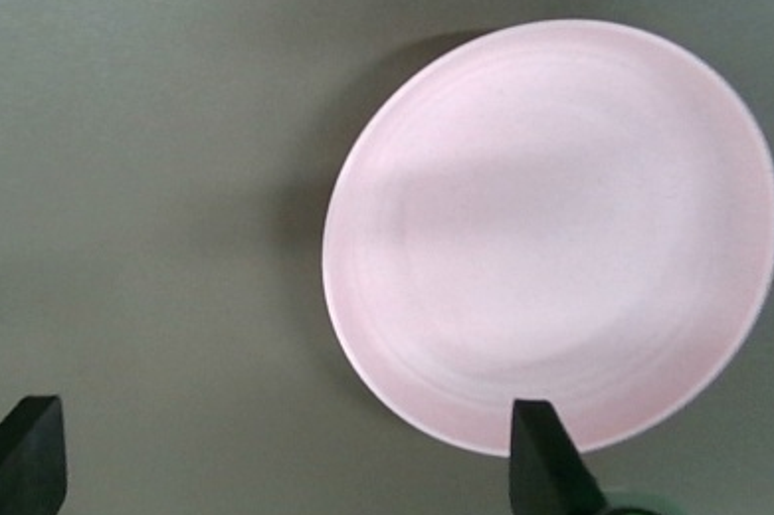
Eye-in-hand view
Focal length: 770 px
**Determine the lateral and vertical displacement of the end effector required to align it with the pink plate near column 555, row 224 in the gripper's own frame.**
4.4 inches to the right, then 0.5 inches up.

**how far forward must the claw go to be level with the pink plate**
7.5 inches.

